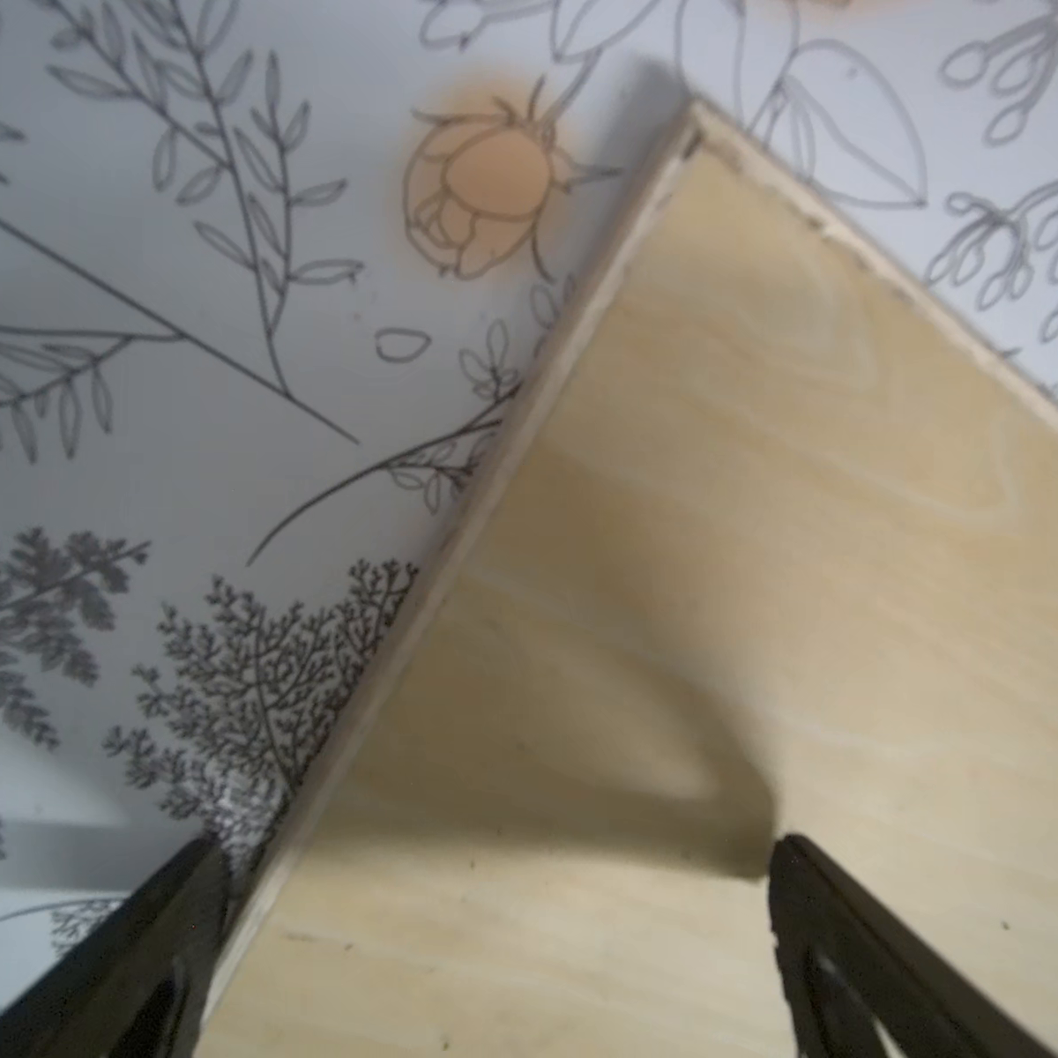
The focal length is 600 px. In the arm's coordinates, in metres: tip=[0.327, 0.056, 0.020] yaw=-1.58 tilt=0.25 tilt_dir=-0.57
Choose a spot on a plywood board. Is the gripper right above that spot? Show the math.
Plywood board: pixel (802, 589)
Going straight down, the gripper lands at: (489, 850)
Error right in the image ~ 0.050 m
Error up in the image ~ 0.040 m
Image right, in the arm's axes = (cos(yaw), sin(yaw)) = (cos(-1.58), sin(-1.58)) = (-0.009, -1.000)
Image up, in the arm's axes = (-sin(yaw), cos(yaw)) = (1.000, -0.009)
Move = error right * image right + error up * image up = 0.050 * (-0.009, -1.000) + 0.040 * (1.000, -0.009) = (0.040, -0.050) m
New position = tip + move = (0.327, 0.056) + (0.040, -0.050) = (0.367, 0.006) m
Distance to move = sqrt(0.040**2 + (-0.050)**2) = 0.064 m
Lined up (within 0.02 m)? 0.064 >= 0.02, so no
